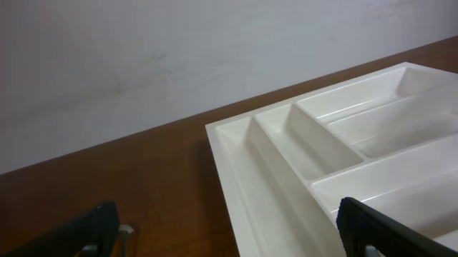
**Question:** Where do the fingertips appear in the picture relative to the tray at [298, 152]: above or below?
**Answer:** below

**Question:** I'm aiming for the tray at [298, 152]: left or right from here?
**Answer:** right

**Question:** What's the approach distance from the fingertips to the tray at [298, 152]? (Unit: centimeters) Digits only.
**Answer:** 26.2

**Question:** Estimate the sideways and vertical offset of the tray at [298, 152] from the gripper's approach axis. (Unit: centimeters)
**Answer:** right by 11.4 / down by 13.5

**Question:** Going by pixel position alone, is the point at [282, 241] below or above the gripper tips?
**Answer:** below

